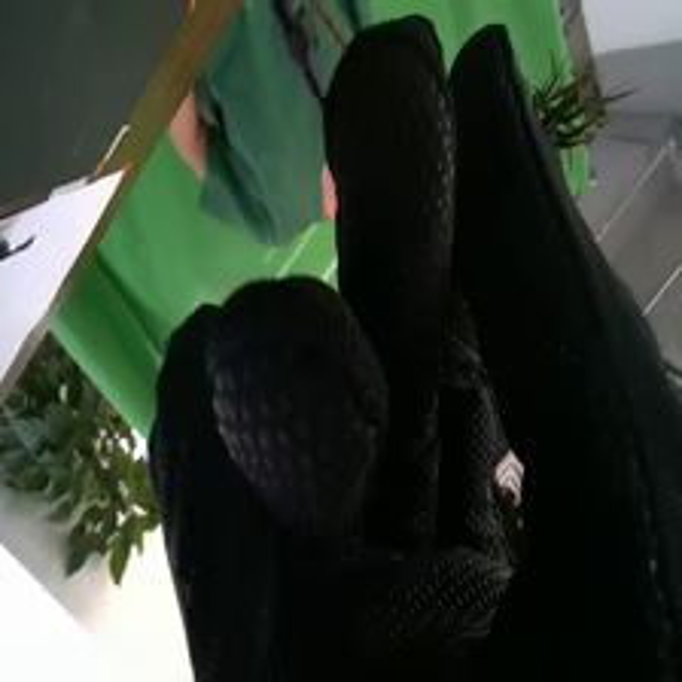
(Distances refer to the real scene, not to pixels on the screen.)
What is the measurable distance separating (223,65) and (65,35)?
0.586 metres

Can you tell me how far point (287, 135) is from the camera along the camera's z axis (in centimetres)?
73.7

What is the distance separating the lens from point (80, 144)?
20.7 cm

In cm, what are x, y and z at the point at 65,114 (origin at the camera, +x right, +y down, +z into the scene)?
(-14.4, -6.5, 17.6)

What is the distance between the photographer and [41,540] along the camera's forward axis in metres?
2.417

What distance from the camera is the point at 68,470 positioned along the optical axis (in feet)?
8.263

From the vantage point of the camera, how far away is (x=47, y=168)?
190mm

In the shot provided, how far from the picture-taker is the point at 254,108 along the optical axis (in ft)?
2.319

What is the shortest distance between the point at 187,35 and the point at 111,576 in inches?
125.32

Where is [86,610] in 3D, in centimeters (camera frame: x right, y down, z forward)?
(-191.0, 113.1, 252.1)

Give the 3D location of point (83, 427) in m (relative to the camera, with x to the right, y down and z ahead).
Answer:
(-1.957, 0.375, 2.553)

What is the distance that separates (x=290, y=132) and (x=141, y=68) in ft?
1.770

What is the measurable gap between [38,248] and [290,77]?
54.2cm

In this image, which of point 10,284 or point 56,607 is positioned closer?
point 10,284

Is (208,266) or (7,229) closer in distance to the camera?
(7,229)

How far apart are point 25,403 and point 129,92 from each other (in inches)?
117.99

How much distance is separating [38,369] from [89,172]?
2.892 metres

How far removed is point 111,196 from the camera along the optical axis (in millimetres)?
318

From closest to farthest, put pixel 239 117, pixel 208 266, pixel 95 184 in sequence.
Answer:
pixel 95 184
pixel 239 117
pixel 208 266

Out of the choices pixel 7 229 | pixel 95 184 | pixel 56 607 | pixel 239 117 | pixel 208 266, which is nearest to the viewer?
pixel 7 229

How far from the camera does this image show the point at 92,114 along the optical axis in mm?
199

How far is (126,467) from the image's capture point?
8.752ft

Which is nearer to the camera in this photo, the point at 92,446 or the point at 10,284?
the point at 10,284
